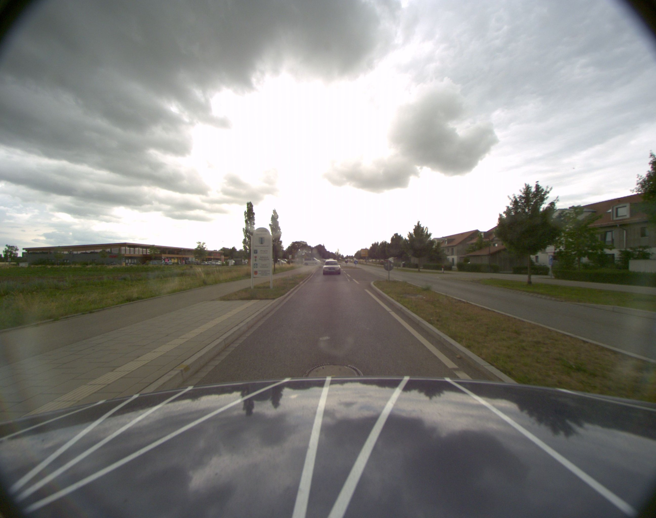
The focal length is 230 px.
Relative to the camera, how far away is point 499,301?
28.4ft

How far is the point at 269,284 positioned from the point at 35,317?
8710 millimetres

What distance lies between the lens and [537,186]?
46.9 ft

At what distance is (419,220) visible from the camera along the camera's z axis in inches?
1320

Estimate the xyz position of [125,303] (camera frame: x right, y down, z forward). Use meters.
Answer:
(-7.31, 1.52, 8.27)

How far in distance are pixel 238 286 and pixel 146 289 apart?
5589mm

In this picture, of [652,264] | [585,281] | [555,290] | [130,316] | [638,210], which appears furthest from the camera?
[652,264]

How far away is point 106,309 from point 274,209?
57999mm

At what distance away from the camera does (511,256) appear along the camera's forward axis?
29.5m

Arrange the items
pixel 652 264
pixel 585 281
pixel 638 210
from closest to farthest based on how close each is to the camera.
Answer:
pixel 638 210 < pixel 585 281 < pixel 652 264

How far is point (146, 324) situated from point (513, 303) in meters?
11.4

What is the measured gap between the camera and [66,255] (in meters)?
66.8

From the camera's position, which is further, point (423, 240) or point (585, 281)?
point (423, 240)

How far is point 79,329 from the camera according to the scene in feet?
18.2

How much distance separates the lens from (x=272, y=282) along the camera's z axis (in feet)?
48.1

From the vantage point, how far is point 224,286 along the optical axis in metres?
14.1

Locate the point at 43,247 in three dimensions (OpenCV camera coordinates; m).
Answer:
(-99.15, -5.00, 79.94)

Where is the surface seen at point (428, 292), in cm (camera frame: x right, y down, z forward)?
(420, 132, 973)

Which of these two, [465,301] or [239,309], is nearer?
[239,309]

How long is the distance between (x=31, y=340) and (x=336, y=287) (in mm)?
10442

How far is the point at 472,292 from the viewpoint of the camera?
36.1 feet

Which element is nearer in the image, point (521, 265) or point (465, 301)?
point (465, 301)

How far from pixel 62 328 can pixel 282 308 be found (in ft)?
17.6
